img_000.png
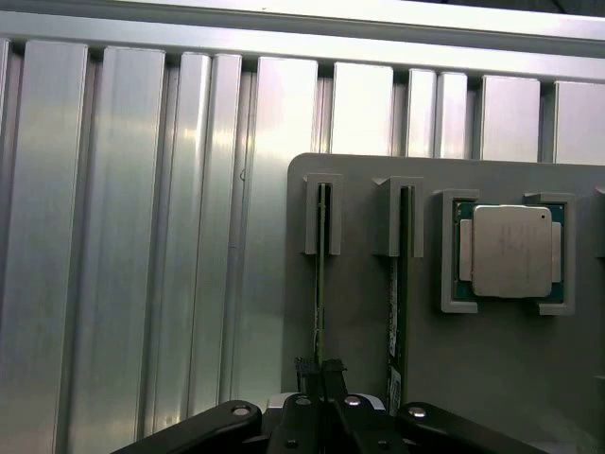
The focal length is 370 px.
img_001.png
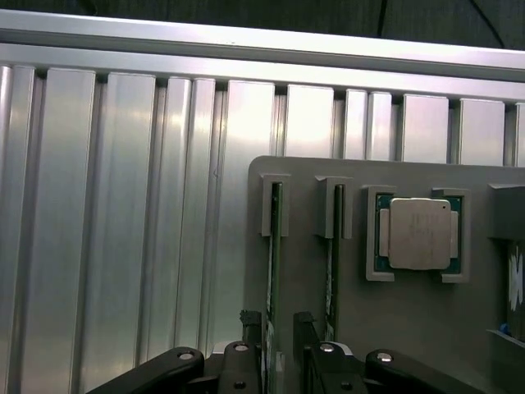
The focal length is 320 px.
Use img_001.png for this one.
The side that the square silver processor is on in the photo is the right.
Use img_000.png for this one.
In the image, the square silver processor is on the right.
